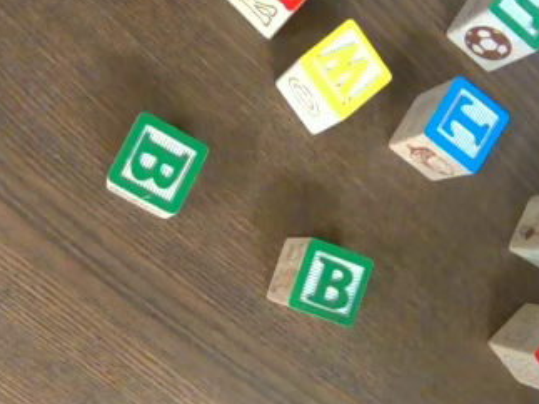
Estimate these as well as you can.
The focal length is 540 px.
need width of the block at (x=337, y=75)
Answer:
roughly 1.6 inches
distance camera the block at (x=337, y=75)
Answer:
The block at (x=337, y=75) sits about 8.5 inches away.
